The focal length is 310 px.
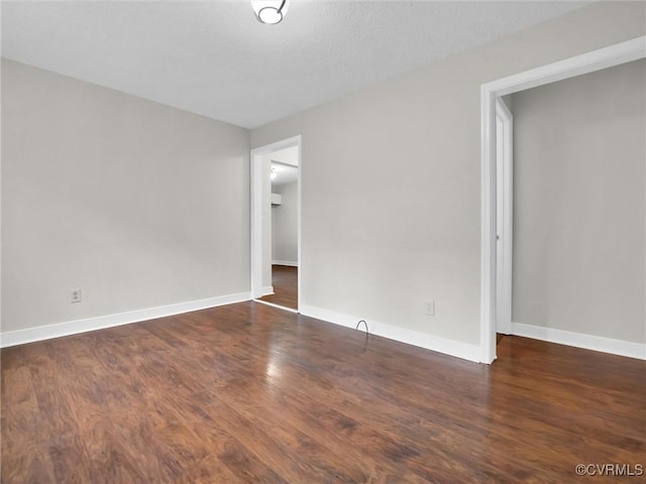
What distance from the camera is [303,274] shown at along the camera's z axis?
3873 mm

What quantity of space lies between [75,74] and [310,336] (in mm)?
3414

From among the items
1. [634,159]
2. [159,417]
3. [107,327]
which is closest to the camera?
[159,417]

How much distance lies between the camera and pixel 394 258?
303 centimetres

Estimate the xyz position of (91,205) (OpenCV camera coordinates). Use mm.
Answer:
(-2394, -381, 3223)

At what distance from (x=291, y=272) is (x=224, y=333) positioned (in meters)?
5.06

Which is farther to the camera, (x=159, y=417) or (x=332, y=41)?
(x=332, y=41)

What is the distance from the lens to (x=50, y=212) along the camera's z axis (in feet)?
9.76

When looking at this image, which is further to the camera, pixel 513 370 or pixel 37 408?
pixel 513 370

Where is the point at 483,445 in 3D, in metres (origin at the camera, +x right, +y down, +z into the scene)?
(0.77, 0.97, 1.48)

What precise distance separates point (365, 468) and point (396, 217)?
2.13m

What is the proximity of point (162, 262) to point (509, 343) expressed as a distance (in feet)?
12.6

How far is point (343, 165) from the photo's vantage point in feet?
11.3

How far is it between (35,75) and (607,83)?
5.12 meters

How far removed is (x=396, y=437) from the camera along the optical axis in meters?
1.55

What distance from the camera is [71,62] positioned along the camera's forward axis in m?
2.78

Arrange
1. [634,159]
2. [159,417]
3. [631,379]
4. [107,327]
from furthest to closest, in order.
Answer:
[107,327] > [634,159] > [631,379] > [159,417]

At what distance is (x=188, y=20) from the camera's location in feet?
7.23

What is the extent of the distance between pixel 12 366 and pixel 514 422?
3414 millimetres

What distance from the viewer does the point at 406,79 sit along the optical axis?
2938 mm

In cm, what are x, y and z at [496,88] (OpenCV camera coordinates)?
(134, -119, 241)

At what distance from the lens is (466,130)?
100 inches

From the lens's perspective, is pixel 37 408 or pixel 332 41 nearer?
pixel 37 408
